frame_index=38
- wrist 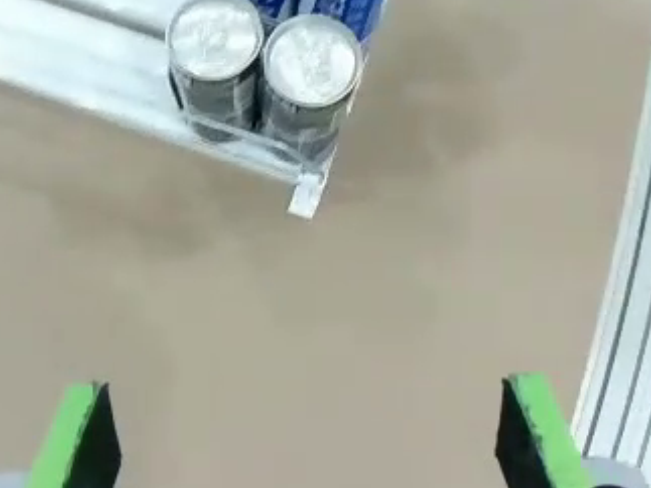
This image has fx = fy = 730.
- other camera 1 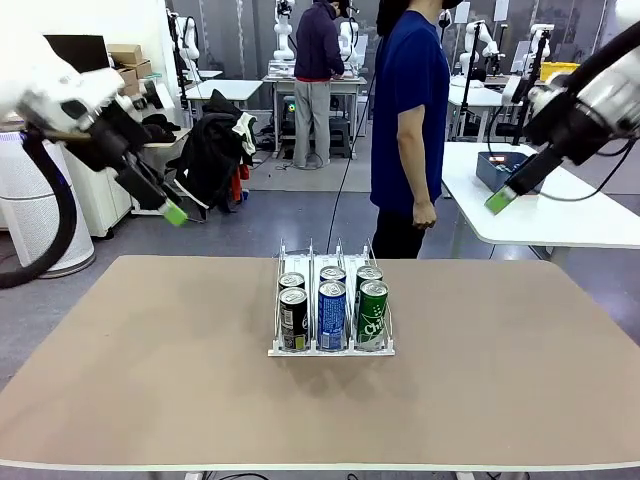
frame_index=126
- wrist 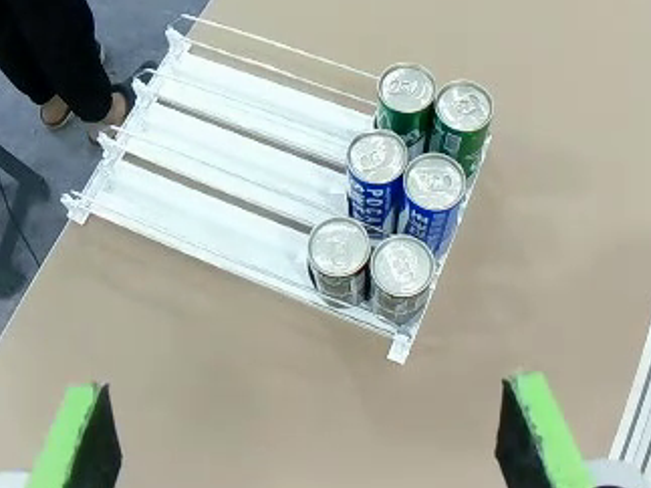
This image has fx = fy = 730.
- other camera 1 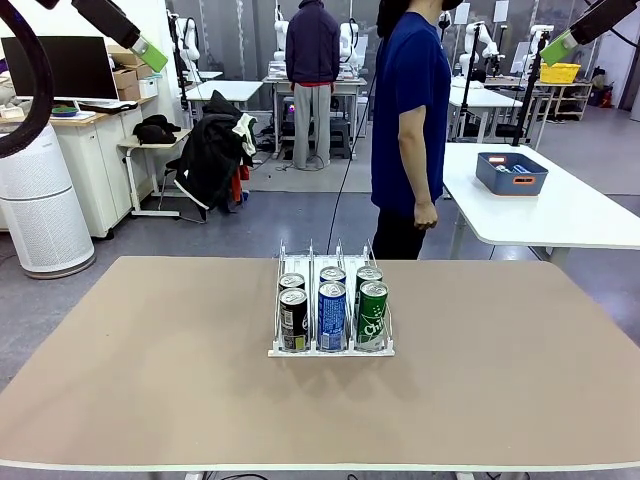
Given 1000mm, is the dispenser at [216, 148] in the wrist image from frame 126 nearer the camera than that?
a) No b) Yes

b

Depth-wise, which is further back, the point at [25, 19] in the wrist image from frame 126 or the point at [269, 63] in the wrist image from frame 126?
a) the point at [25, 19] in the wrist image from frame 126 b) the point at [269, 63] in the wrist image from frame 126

a

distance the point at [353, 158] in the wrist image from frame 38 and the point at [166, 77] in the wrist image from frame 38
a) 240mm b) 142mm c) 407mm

b

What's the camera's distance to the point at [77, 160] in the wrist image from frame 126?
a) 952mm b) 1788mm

b

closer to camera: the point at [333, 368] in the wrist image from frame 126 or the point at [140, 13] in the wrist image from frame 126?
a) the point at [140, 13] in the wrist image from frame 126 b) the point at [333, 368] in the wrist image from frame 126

b

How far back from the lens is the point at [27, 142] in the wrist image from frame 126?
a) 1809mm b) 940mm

a

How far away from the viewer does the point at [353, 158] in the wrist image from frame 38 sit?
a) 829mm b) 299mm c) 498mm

c

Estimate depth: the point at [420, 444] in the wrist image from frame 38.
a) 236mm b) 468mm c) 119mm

b

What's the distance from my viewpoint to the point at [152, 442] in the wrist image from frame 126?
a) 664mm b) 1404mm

a

